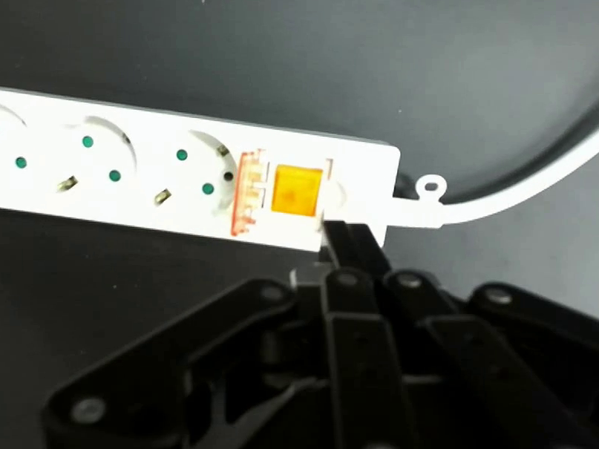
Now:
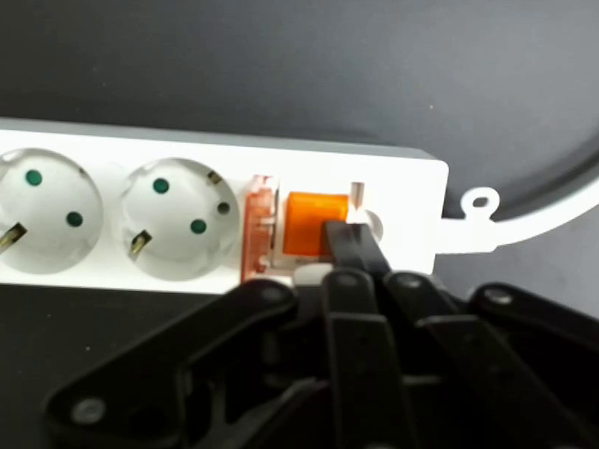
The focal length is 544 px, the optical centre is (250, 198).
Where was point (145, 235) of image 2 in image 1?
[166, 192]
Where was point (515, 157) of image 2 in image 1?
[465, 156]
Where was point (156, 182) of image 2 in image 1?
[179, 151]
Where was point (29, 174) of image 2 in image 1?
[84, 139]
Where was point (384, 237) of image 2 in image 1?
[347, 204]
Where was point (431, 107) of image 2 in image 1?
[398, 111]
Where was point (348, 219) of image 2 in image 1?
[321, 189]
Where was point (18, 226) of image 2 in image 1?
[72, 178]
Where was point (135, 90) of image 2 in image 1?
[167, 84]
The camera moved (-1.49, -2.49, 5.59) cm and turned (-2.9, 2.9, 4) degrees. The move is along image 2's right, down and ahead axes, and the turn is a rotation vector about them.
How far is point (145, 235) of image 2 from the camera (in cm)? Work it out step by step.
Same point in image 1: (166, 192)
Lens distortion: small
With the camera's turn undone = (166, 192) rotated by (2.9, -2.9, -4) degrees = (136, 171)
Parallax in y = 171 - 235 = -64 px
Pixels from centre = 171 - 198 = -27 px
Depth = (focal length · move down - pixels from centre · move ahead) / parallax = (544 · (-2.49) - (-27) · 5.59) / (-64) = (-1354.56 - (-150.93)) / (-64) = -1203.63 / (-64) = 18.8 cm
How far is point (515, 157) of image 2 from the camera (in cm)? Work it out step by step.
Same point in image 1: (465, 156)
Lens distortion: small
With the camera's turn undone = (465, 156) rotated by (2.9, -2.9, -4) degrees = (431, 115)
Parallax in x = 431 - 515 = -84 px
Pixels from centre = 431 - 250 = 181 px
Depth = (focal length · move right - pixels from centre · move ahead) / parallax = (544 · (-1.49) - 181 · 5.59) / (-84) = (-810.56 - 1011.79) / (-84) = -1822.35 / (-84) = 21.7 cm
